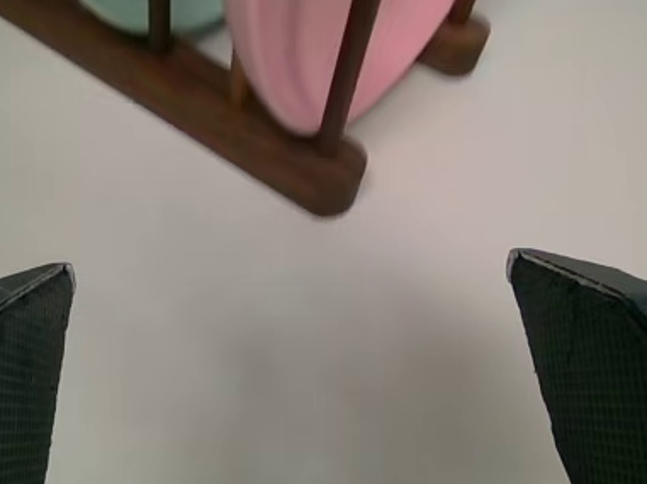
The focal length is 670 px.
Which lies at a shorter distance from the camera: pixel (289, 82) or pixel (520, 299)? Pixel (520, 299).
Checking: how far is pixel (437, 45) from pixel (289, 82)? 103 millimeters.
what's the gap in depth from pixel (377, 206) to pixel (437, 45) 38 millimeters.
Is pixel (552, 342) in excess of 40 millimeters from the lens? Return a boolean. True
